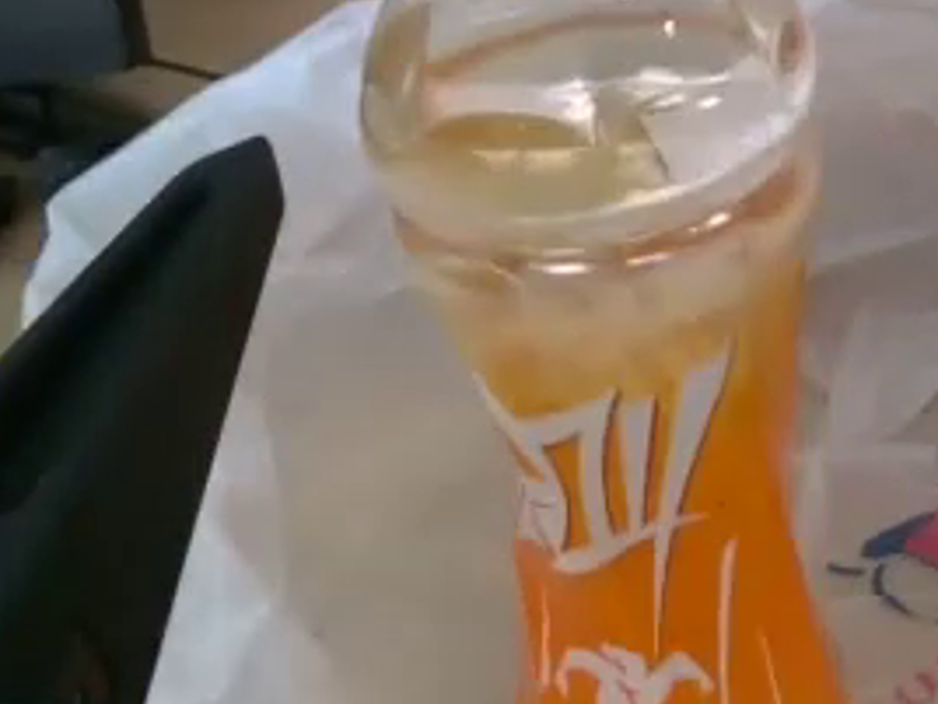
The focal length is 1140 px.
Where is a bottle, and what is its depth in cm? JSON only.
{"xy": [589, 43], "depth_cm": 15.1}
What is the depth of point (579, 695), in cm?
19.6
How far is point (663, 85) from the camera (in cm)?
15.2
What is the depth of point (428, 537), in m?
0.279
